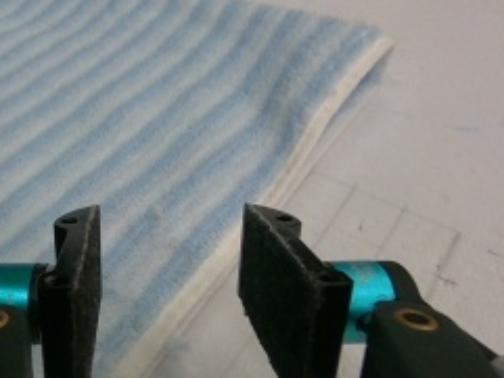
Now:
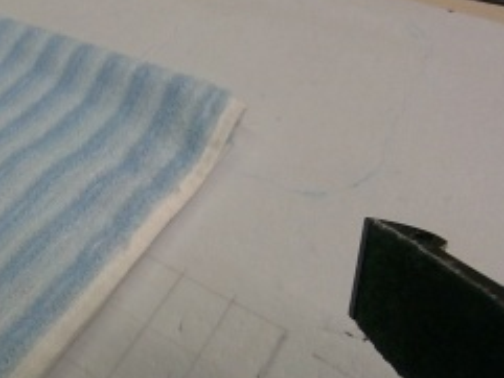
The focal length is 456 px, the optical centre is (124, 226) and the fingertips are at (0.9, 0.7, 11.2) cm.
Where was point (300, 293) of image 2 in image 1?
[466, 205]
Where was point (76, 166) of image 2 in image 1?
[240, 97]
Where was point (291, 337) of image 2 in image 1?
[465, 237]
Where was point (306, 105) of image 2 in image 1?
[448, 56]
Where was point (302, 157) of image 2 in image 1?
[450, 99]
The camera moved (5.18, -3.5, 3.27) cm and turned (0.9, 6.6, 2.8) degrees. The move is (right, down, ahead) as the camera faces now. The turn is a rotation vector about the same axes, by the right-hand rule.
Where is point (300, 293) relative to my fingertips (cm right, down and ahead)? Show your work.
Match in image 1: (466, 205)
Lens distortion: small
Without the rotation = (466, 205) rotated by (-0.9, -6.6, -2.8) degrees = (389, 199)
Parallax in y = 199 − 293 = -94 px
Pixels from centre = 199 − 226 = -27 px
Depth = (focal length × move down − pixels from centre × move ahead) / parallax = (456 × (-3.5) − (-27) × 3.27) / (-94) = (-1596 − (-88.29)) / (-94) = -1507.71 / (-94) = 16.0 cm
Right of the camera = (x − centre x) × depth / focal length = (300 − 124) × 16.0 / 456 = 6.2 cm
Down from the camera = (y − centre y) × depth / focal length = (293 − 226) × 16.0 / 456 = 2.4 cm
From the fingertips = (right, down, depth) − fingertips = (6.2, 2.4, 16.0) − (0.9, 0.7, 11.2) = (5.3, 1.7, 4.8) cm
If I closed now, would that point be between the fingertips? no
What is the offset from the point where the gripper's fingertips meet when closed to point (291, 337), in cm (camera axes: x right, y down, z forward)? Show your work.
Match in image 1: (465, 237)
Lens distortion: small
Without the rotation = (465, 237) rotated by (-0.9, -6.6, -2.8) degrees = (390, 229)
Parallax in y = 229 − 337 = -108 px
Pixels from centre = 229 − 226 = 3 px
Depth = (focal length × move down − pixels from centre × move ahead) / parallax = (456 × (-3.5) − 3 × 3.27) / (-108) = (-1596 − 9.81) / (-108) = -1605.81 / (-108) = 14.9 cm
Right of the camera = (x − centre x) × depth / focal length = (291 − 124) × 14.9 / 456 = 5.5 cm
Down from the camera = (y − centre y) × depth / focal length = (337 − 226) × 14.9 / 456 = 3.6 cm
From the fingertips = (right, down, depth) − fingertips = (5.5, 3.6, 14.9) − (0.9, 0.7, 11.2) = (4.6, 2.9, 3.7) cm
If I closed now, would that point be between the fingertips? no
